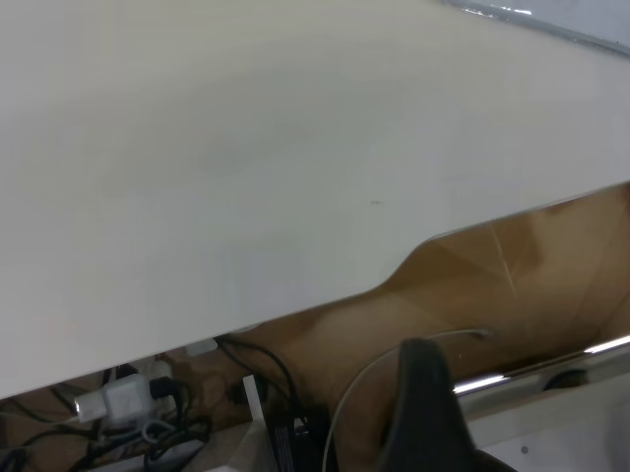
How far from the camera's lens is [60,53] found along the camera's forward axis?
0.451 m

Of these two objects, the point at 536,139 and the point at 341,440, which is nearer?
the point at 536,139

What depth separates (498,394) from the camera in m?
0.848

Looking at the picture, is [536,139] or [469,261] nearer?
[536,139]

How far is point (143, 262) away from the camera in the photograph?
1.414 feet

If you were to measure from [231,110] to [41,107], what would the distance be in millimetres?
138

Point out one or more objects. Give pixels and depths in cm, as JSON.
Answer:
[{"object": "power strip", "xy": [129, 403], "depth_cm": 103.7}]

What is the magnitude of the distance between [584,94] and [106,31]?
14.08 inches

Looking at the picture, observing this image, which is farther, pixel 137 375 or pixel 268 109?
pixel 137 375

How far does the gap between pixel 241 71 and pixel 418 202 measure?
164mm

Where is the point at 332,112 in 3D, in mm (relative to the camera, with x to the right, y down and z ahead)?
(8, -97, 448)

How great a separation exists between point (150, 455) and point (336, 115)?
828 mm

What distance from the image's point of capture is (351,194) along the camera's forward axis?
17.31 inches

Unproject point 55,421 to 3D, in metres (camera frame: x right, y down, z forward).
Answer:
(-0.477, 0.320, 1.092)

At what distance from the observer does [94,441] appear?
1.084 m

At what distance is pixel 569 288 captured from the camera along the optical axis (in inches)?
47.95

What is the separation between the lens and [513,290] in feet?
3.992

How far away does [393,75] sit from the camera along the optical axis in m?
0.452
